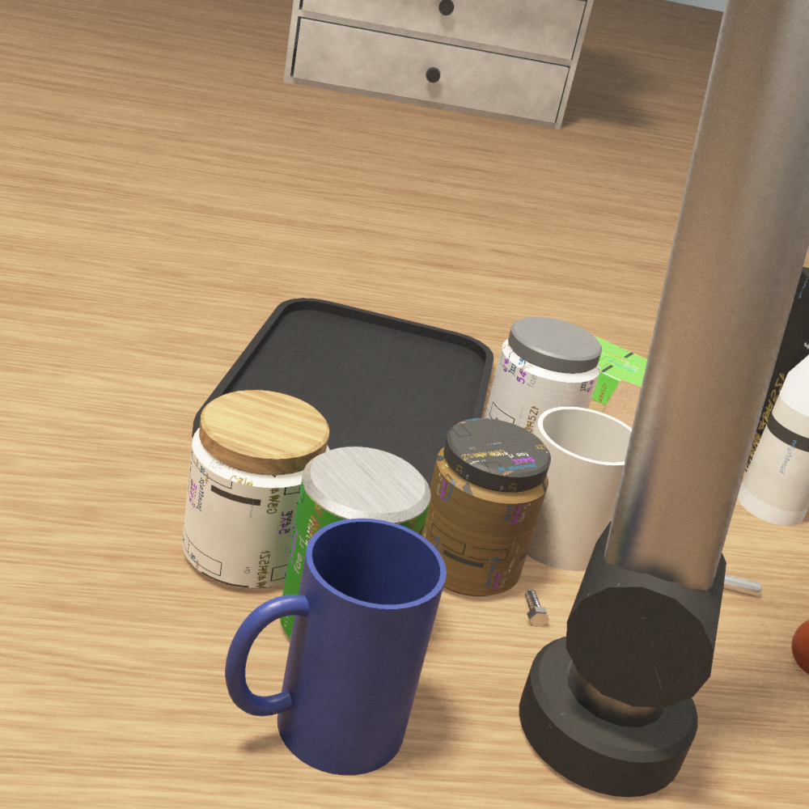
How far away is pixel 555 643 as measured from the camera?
1.955ft

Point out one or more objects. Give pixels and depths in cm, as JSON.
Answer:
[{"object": "jar", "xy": [543, 370], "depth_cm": 80.7}]

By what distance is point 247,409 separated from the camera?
2.067 ft

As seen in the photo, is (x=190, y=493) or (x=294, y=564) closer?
(x=294, y=564)

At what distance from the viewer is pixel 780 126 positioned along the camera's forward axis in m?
0.40

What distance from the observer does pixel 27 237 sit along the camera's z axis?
3.440ft

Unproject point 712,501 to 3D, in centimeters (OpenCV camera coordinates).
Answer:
(14.6, 4.6, 48.1)

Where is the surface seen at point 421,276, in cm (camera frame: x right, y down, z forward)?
(2.0, -14.7, 116.0)

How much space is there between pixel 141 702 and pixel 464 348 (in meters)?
0.55

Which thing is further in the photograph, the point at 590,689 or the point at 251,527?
the point at 251,527

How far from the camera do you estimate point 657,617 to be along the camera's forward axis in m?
0.50

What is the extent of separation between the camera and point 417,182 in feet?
4.86

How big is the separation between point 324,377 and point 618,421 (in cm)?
28.1

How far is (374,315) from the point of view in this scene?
1010 mm

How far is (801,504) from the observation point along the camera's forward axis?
2.694 feet

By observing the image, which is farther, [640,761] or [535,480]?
[535,480]

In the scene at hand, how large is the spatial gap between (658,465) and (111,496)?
0.39 metres

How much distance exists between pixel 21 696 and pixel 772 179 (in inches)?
17.52
